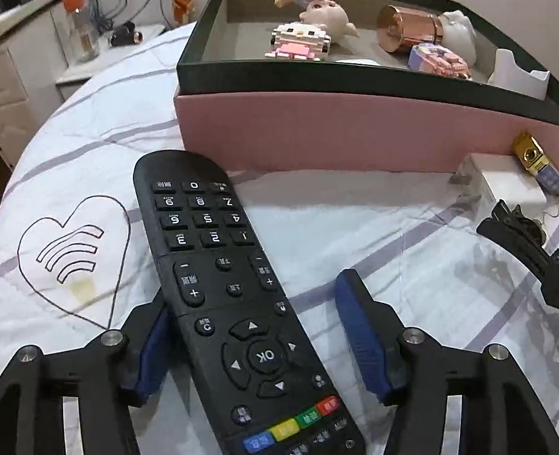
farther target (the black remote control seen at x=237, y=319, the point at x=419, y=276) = the point at x=419, y=276
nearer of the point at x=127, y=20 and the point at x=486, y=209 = the point at x=486, y=209
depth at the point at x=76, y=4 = 23in
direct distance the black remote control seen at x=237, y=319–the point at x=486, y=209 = 5in
